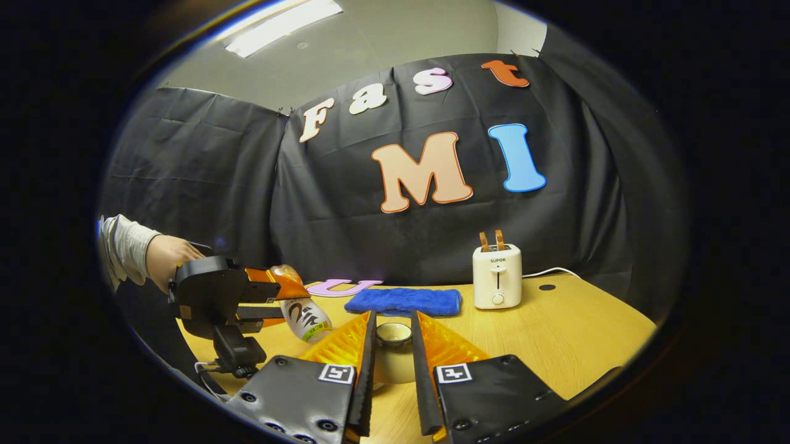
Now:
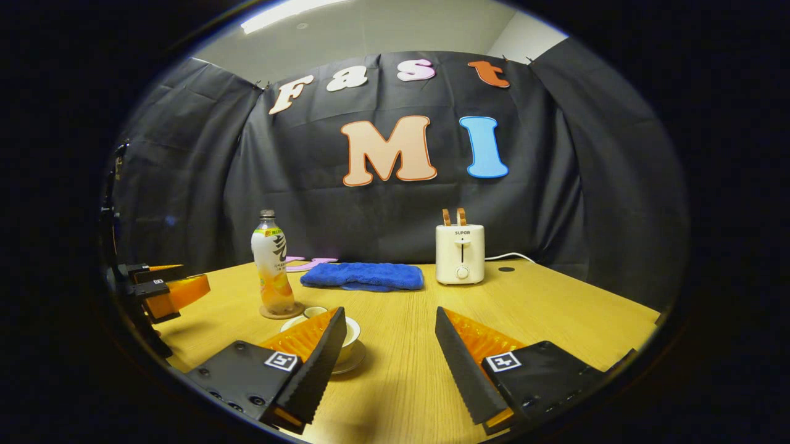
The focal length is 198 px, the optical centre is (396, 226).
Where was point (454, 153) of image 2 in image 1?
[488, 167]
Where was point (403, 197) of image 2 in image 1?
[442, 220]
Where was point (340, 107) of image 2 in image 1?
[367, 130]
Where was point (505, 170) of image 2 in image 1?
[542, 180]
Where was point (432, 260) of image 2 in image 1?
[471, 283]
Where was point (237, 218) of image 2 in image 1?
[284, 245]
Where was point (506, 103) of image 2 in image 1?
[531, 104]
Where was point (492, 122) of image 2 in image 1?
[522, 128]
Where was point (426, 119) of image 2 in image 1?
[453, 135]
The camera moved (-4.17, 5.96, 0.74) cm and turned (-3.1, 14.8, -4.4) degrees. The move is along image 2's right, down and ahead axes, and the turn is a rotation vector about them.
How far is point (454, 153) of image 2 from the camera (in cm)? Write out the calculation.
Same point in image 1: (488, 167)
Lens distortion: too large to triangulate
Depth ≈ 69.6 cm
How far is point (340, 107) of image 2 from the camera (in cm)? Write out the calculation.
Same point in image 1: (367, 130)
Lens distortion: too large to triangulate
Depth ≈ 78.7 cm
